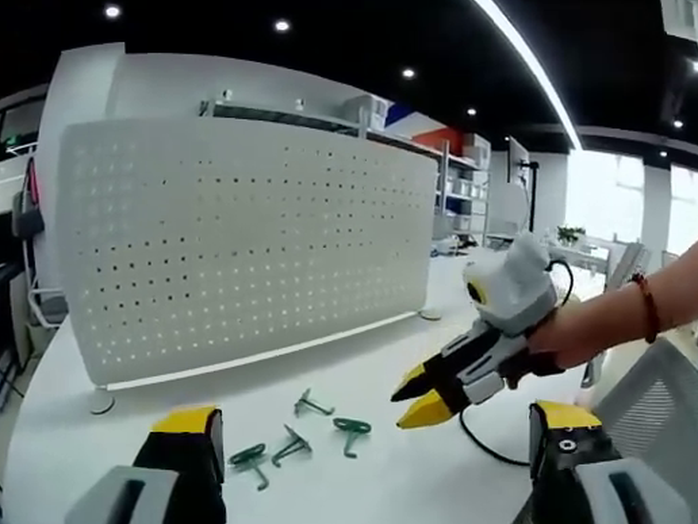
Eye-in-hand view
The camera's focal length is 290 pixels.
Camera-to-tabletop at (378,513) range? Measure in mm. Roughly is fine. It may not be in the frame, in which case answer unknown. About 179 millimeters.
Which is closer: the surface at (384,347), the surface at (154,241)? The surface at (154,241).
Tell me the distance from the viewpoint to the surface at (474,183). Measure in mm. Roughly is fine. About 4323 millimeters.
